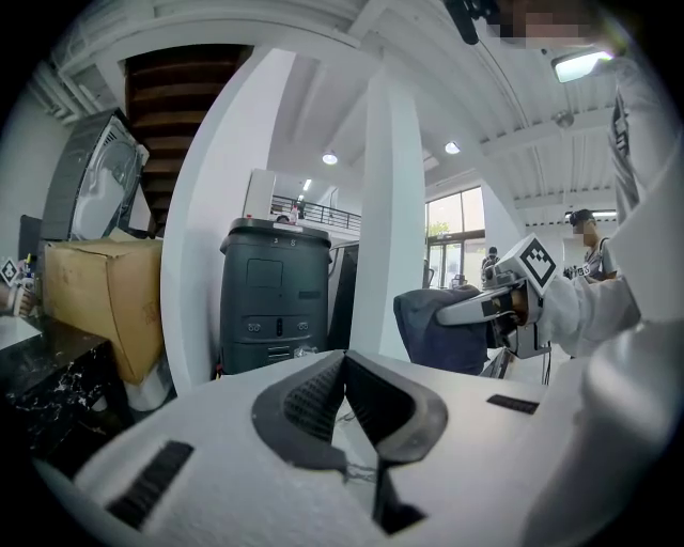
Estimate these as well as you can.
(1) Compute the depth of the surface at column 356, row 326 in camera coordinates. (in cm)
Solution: 74.6 cm
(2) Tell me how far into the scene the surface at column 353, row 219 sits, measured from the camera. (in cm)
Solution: 643.0 cm
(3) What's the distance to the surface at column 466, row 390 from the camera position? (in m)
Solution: 0.046 m
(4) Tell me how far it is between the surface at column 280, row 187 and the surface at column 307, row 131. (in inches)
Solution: 86.0 in
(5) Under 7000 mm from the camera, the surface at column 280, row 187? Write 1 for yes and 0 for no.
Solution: 1
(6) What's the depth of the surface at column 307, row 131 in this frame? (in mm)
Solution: 3568 mm
